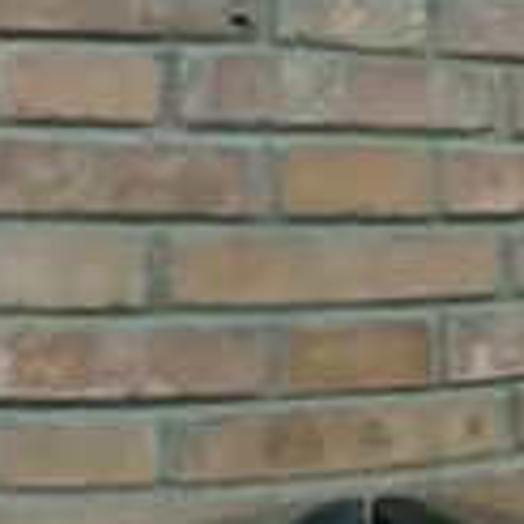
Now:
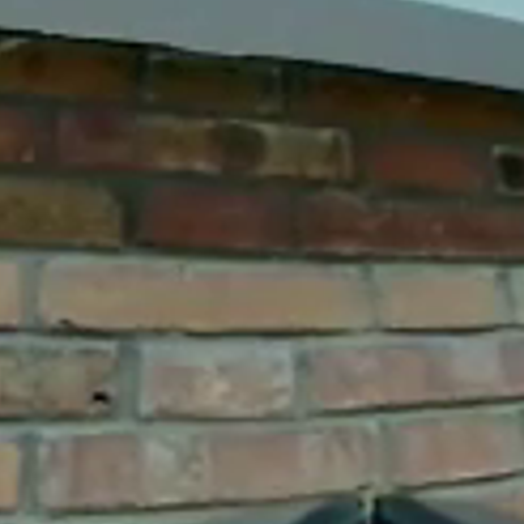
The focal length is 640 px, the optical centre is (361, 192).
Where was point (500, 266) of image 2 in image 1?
out of view
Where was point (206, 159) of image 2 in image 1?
out of view
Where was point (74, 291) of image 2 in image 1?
out of view
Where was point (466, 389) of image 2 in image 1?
out of view
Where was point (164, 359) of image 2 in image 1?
out of view
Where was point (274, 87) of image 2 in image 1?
out of view
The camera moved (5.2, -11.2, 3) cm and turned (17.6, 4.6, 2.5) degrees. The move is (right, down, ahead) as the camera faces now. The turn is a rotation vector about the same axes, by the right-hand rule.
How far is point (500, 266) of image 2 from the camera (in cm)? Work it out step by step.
Same point in image 1: out of view, so can't triangulate
Estimated depth ≈ 51.4 cm
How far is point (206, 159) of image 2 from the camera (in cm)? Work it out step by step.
Same point in image 1: out of view, so can't triangulate
Estimated depth ≈ 46.0 cm
